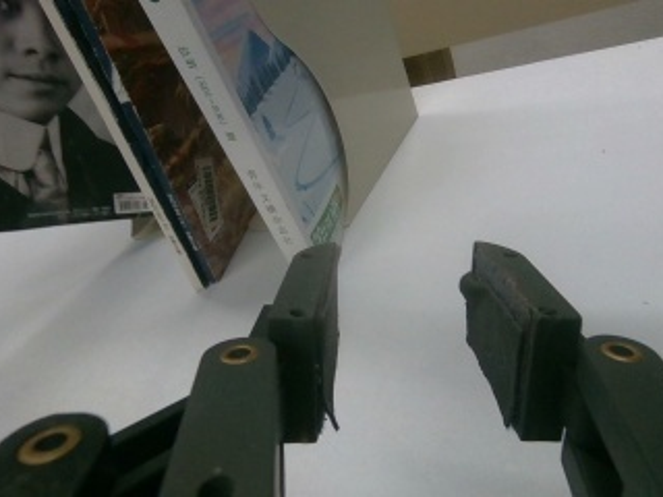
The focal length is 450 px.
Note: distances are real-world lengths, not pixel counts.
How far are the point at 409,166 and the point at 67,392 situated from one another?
23.8 centimetres

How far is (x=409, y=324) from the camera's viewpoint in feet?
0.634

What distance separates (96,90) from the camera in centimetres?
20.4

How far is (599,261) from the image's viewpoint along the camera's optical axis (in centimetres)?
17.8

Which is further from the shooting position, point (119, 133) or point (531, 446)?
point (119, 133)

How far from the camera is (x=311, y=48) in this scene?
9.16 inches

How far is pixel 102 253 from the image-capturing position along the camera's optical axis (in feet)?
1.236

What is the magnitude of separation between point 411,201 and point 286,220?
0.276 ft

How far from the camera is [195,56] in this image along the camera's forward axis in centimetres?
17.1

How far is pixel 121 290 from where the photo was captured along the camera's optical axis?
1.040ft

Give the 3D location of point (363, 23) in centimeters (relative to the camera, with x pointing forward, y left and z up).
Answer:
(28.4, -2.1, 14.2)

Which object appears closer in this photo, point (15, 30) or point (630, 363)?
point (630, 363)

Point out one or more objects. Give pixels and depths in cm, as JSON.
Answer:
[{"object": "white bookend", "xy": [371, 83], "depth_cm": 28.8}, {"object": "leaning books", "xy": [226, 135], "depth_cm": 19.1}]

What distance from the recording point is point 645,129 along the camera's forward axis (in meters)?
0.229

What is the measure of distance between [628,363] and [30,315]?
38.5cm

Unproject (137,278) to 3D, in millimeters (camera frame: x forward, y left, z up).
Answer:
(322, 133, -21)

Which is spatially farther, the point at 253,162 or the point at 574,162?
the point at 574,162

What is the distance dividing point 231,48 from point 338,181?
97 millimetres
